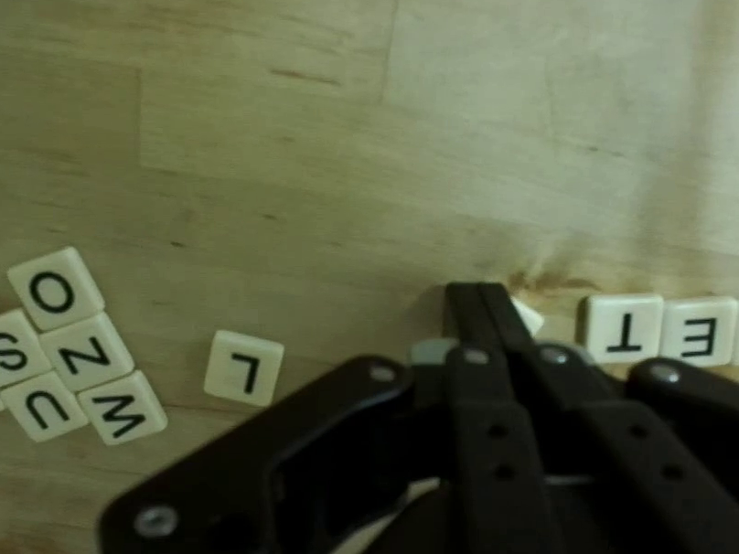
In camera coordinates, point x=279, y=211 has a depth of 16 cm.
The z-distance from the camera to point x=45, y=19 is 15 cm.
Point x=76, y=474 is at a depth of 20 cm.
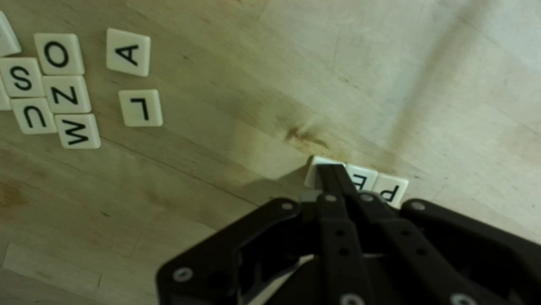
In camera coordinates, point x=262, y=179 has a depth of 18 cm.
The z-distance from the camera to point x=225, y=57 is 15 cm.
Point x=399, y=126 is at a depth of 16 cm.
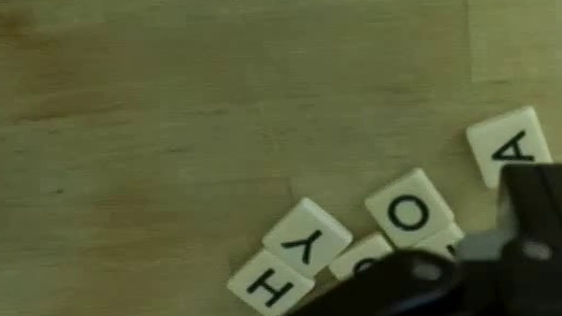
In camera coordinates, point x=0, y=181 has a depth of 23 cm.
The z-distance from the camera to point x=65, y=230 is 23 cm.
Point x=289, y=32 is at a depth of 20 cm.
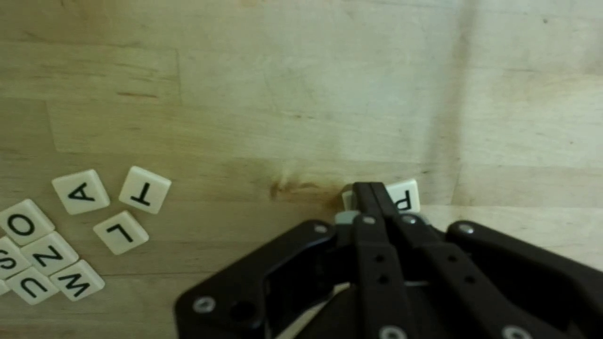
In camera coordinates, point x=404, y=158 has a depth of 17 cm.
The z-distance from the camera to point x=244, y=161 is 16 cm.
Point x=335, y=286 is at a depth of 13 cm.
